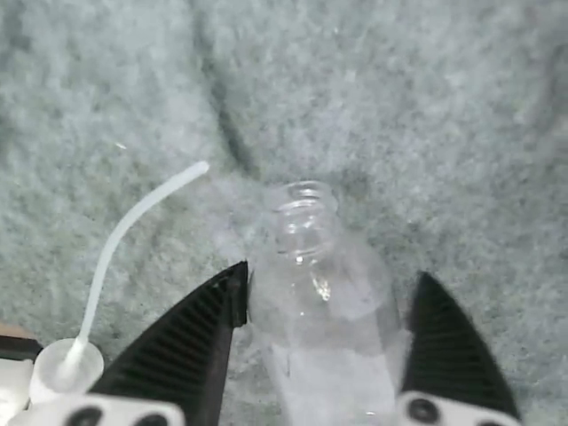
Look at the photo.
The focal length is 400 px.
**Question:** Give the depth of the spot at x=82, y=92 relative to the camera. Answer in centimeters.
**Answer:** Around 11.9cm

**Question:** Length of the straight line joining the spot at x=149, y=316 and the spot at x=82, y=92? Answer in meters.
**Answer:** Around 0.084m

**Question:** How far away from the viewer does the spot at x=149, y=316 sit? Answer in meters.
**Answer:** Around 0.155m

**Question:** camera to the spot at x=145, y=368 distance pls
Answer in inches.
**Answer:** Around 3.5in

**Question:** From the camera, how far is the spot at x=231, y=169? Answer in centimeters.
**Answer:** Around 12.8cm

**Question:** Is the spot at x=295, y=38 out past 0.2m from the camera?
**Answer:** No

